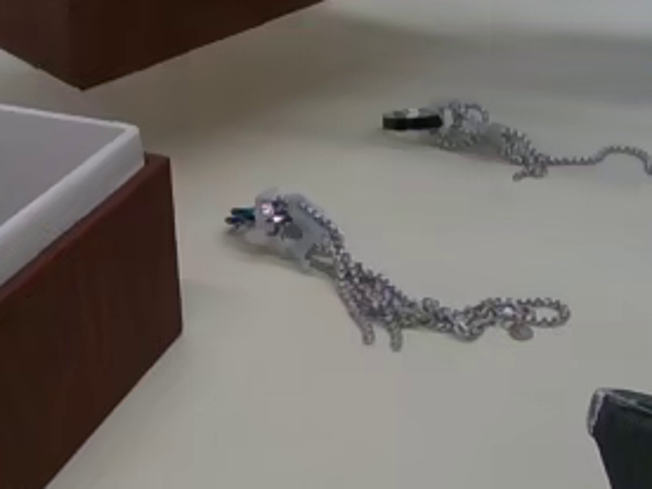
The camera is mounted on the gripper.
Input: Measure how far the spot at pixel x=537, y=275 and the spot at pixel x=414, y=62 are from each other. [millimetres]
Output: 162 mm
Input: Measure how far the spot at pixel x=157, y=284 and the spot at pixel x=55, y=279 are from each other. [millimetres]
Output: 43 mm
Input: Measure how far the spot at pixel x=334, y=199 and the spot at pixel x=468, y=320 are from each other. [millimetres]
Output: 74 mm
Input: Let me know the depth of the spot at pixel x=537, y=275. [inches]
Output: 10.5 in
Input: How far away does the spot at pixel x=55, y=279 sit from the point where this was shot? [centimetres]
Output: 18.5 cm
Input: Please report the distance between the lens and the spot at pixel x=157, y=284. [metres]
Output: 0.226 m
